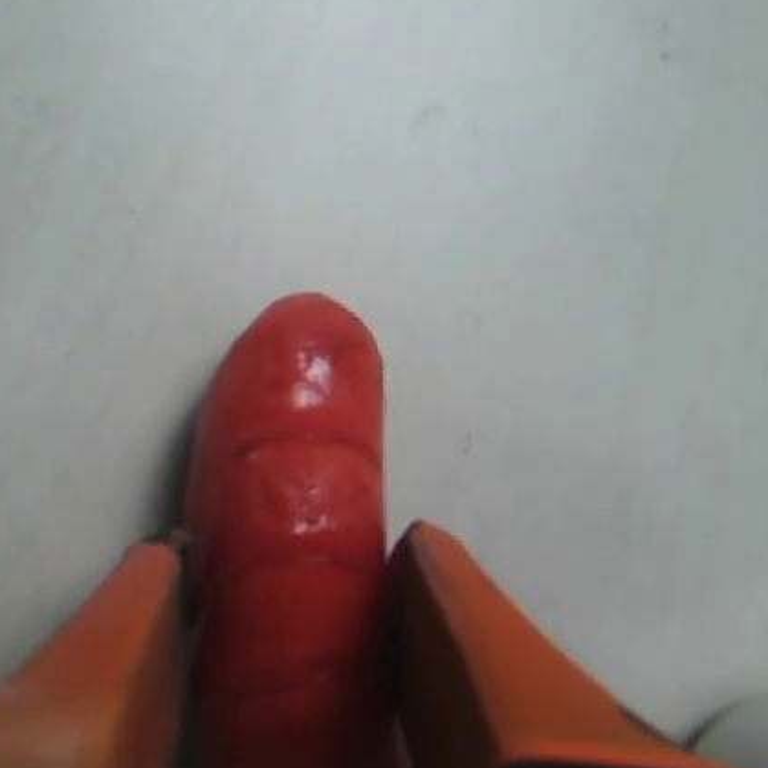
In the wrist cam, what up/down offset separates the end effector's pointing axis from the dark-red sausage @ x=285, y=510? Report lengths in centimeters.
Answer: 1.9 cm up.
